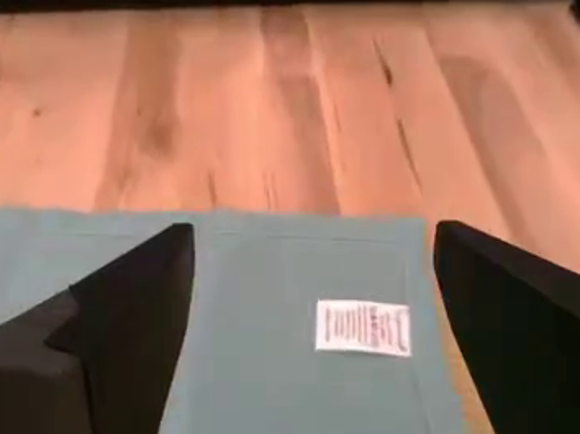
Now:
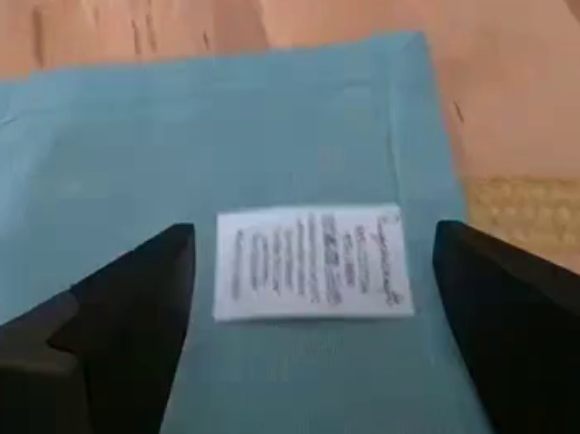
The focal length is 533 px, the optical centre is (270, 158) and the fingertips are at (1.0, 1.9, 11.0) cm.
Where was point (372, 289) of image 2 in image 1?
[393, 342]
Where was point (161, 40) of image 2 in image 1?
[280, 203]
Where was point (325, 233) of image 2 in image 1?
[371, 313]
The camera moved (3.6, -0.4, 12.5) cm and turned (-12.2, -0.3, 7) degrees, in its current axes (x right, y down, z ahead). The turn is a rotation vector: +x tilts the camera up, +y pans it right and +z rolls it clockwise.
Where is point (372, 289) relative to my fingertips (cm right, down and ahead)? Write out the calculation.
Same point in image 1: (393, 342)
Lens distortion: small
Corrected for the turn = (393, 342) rotated by (12.2, 0.3, -7) degrees = (404, 207)
Parallax in y = 207 − 289 = -82 px
Pixels from centre = 207 − 158 = 49 px
Depth = (focal length × move down − pixels from centre × move ahead) / parallax = (533 × (-0.4) − 49 × 12.5) / (-82) = (-213.2 − 612.5) / (-82) = -825.7 / (-82) = 10.1 cm
Right of the camera = (x − centre x) × depth / focal length = (372 − 270) × 10.1 / 533 = 1.9 cm
Down from the camera = (y − centre y) × depth / focal length = (289 − 158) × 10.1 / 533 = 2.5 cm
Offset = (right, down, depth) − fingertips = (1.9, 2.5, 10.1) − (1.0, 1.9, 11.0) = (0.9, 0.6, -0.9) cm
Between the fingers? yes
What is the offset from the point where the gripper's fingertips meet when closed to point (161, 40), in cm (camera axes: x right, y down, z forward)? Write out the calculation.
Same point in image 1: (280, 203)
Lens distortion: small
Corrected for the turn = (280, 203) rotated by (12.2, 0.3, -7) degrees = (281, 88)
Parallax in x = 281 − 161 = 120 px
Pixels from centre = 281 − 270 = 11 px
Depth = (focal length × move right − pixels from centre × move ahead) / parallax = (533 × 3.6 − 11 × 12.5) / 120 = (1918.8 − 137.5) / 120 = 1781.3 / 120 = 14.8 cm
Right of the camera = (x − centre x) × depth / focal length = (161 − 270) × 14.8 / 533 = -3.0 cm
Down from the camera = (y − centre y) × depth / focal length = (40 − 158) × 14.8 / 533 = -3.3 cm
Offset = (right, down, depth) − fingertips = (-3.0, -3.3, 14.8) − (1.0, 1.9, 11.0) = (-4.0, -5.2, 3.8) cm
Between the fingers? no
